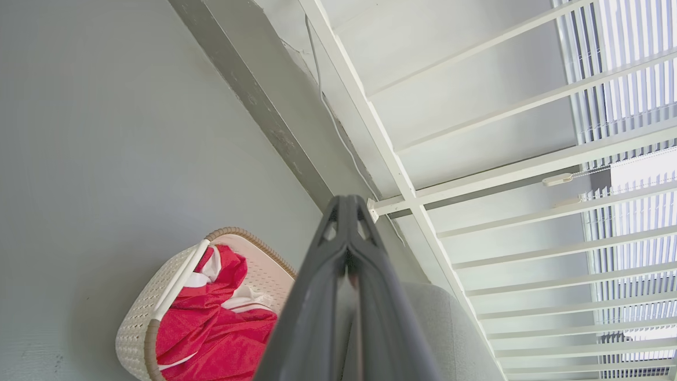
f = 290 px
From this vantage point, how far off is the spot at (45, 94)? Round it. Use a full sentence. In camera coordinates, the spot at (45, 94) has a depth of 0.37m.
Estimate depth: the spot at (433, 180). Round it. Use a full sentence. The spot at (433, 180) sits 1.10m from the camera.
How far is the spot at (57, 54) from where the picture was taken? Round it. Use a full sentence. The camera sees the spot at (57, 54) at a depth of 0.39m.
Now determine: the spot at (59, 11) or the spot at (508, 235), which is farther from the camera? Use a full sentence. Between the spot at (59, 11) and the spot at (508, 235), the one lying at greater depth is the spot at (508, 235).
